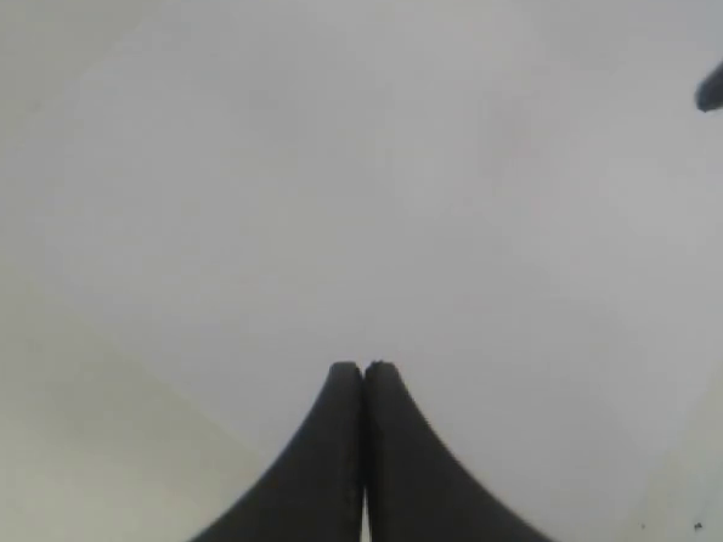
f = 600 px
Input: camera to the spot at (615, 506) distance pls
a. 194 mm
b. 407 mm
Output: a. 194 mm
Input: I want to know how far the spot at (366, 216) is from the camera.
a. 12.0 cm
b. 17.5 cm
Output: b. 17.5 cm
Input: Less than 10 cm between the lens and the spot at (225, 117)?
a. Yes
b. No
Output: b. No
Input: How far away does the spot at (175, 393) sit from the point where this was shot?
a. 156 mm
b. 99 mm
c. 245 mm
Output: a. 156 mm
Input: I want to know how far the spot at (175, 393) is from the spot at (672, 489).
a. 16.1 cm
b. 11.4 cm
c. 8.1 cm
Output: a. 16.1 cm
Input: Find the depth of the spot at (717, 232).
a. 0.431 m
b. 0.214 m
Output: b. 0.214 m
